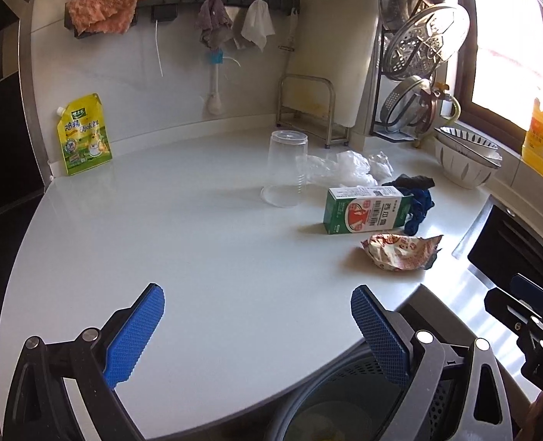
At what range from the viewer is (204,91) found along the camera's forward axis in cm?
52.4

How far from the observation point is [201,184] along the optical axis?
37.1 cm

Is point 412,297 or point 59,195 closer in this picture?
point 412,297

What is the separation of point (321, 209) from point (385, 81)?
411mm

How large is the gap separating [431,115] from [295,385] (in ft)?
1.961

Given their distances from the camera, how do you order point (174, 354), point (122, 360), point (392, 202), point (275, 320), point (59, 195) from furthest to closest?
1. point (59, 195)
2. point (392, 202)
3. point (275, 320)
4. point (174, 354)
5. point (122, 360)

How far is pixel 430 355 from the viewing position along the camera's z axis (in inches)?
2.21

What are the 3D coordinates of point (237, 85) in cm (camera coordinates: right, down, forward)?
(-8.7, -36.5, 55.7)

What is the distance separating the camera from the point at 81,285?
18.9 cm

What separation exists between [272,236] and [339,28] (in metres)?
0.523

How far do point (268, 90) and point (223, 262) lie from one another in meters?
0.560

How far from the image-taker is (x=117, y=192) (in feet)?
1.126

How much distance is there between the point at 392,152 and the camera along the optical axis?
585 mm

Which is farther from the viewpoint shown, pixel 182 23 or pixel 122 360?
pixel 182 23

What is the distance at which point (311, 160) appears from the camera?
1.094 feet

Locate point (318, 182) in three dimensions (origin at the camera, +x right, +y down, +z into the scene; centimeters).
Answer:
(7.4, -6.0, 36.3)

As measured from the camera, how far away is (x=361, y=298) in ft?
0.330

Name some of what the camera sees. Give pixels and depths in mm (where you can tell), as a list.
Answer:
- grey perforated bin (335, 416): 308 mm
- yellow-green pouch (82, 133): 392 mm
- clear crumpled plastic bag (346, 166)
- clear plastic cup (285, 168)
- white counter (181, 270): 227 mm
